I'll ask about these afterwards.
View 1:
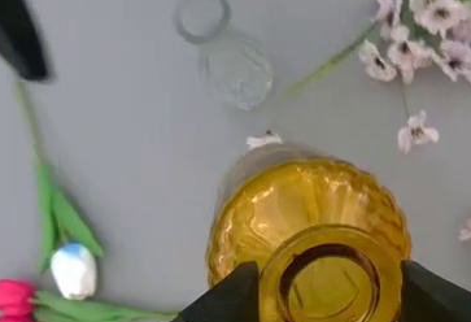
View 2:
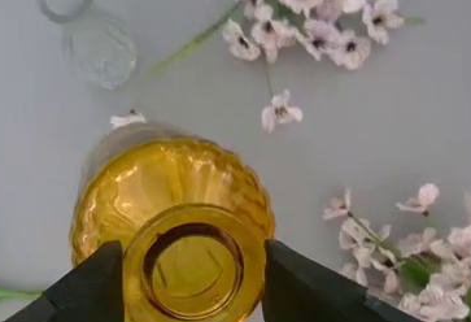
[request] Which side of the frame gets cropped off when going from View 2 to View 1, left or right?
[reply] Right
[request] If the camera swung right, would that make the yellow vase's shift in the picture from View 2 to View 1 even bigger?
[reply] No
